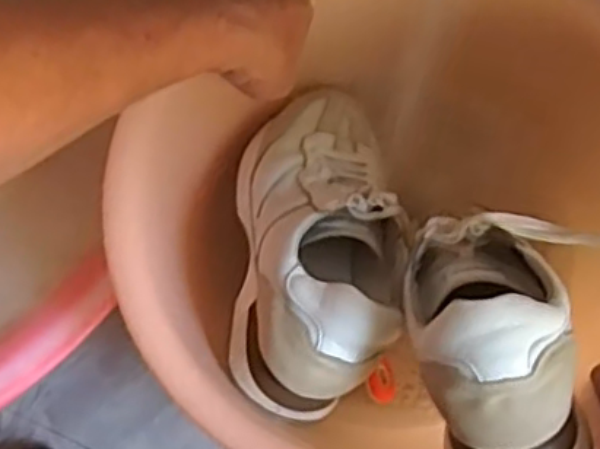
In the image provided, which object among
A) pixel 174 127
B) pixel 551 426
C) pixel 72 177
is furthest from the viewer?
pixel 72 177

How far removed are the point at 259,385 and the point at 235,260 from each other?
4.72 inches

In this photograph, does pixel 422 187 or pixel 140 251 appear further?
pixel 422 187

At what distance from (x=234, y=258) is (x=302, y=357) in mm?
147

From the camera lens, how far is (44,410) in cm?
67.9

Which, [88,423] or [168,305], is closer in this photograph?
[168,305]

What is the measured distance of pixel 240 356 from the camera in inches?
22.10

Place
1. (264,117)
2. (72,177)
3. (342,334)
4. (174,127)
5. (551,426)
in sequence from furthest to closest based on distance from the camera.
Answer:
(72,177), (264,117), (174,127), (342,334), (551,426)

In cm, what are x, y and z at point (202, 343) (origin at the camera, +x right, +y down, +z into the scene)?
(-6.4, 7.8, 55.2)

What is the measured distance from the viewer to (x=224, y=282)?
0.627 m

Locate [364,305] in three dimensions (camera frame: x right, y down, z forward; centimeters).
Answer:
(3.9, 4.9, 50.7)

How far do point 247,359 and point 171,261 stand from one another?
0.085 m

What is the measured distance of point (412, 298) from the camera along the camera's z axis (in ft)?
1.680

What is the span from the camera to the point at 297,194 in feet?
1.893

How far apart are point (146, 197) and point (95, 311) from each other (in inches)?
4.71

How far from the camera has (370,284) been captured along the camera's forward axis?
1.984ft

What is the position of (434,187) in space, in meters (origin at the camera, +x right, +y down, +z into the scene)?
(0.110, -0.030, 0.687)

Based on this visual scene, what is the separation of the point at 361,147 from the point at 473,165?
94 millimetres

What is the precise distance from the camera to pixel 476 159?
665mm

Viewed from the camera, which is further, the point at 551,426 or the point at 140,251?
the point at 140,251

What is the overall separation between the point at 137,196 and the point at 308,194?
0.114 meters

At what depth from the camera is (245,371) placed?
1.823ft

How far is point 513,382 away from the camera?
442 mm
